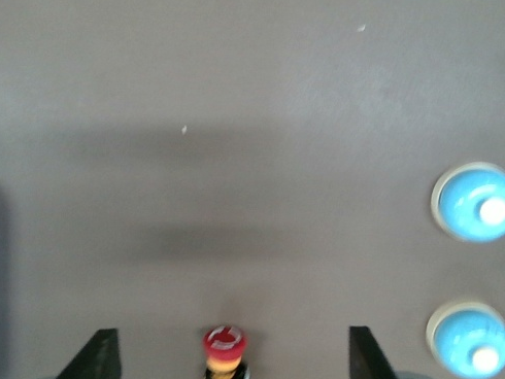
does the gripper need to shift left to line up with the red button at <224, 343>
yes

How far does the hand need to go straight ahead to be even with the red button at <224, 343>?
about 17.2cm

